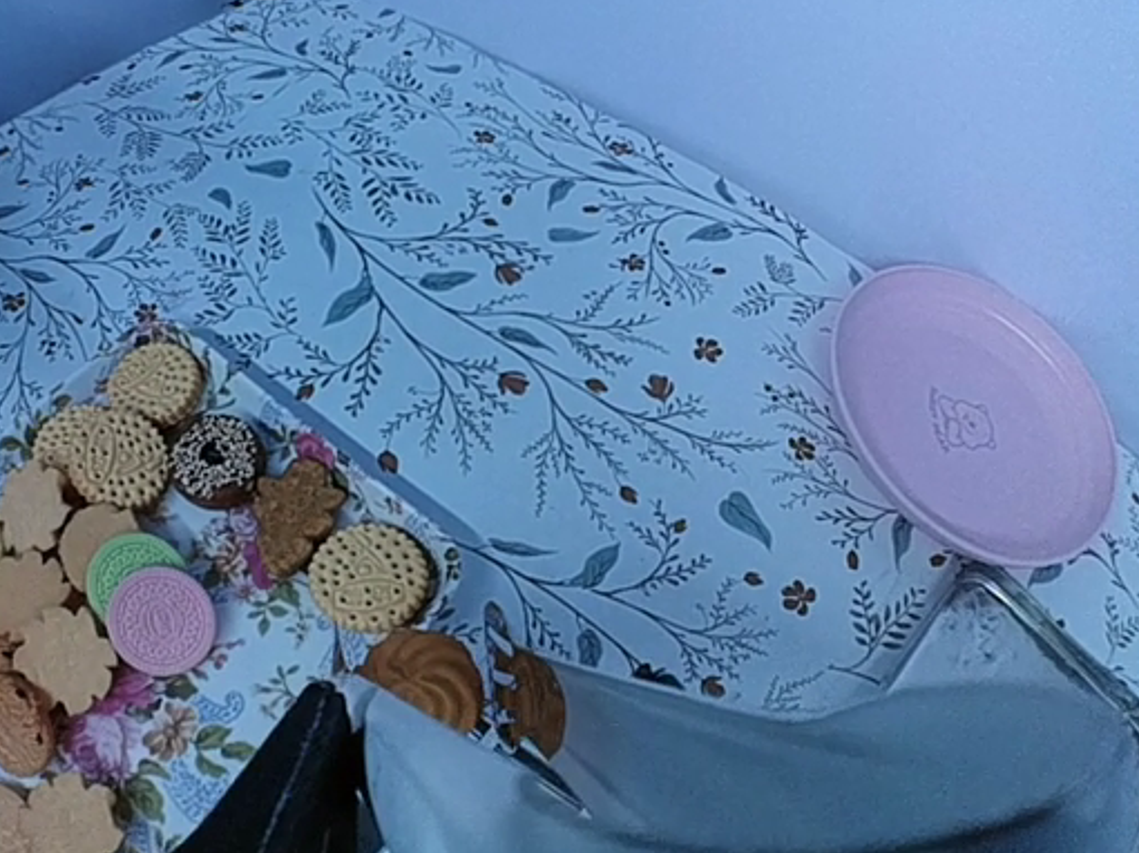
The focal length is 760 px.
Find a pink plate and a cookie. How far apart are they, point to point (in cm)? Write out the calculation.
Pink plate: pixel (974, 416), depth ≈ 36.6 cm
Cookie: pixel (369, 570), depth ≈ 29.2 cm
Difference across the image ≈ 32.8 cm
Depth difference = 36.6 - 29.2 = 7.4 cm
Total distance = √(difference across the image² + depth difference²) = √(32.8² + 7.4²) = 33.6 cm
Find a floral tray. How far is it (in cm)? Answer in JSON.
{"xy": [170, 740], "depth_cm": 24.8}
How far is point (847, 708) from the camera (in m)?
0.27
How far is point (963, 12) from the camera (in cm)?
33.0
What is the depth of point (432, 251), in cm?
43.0
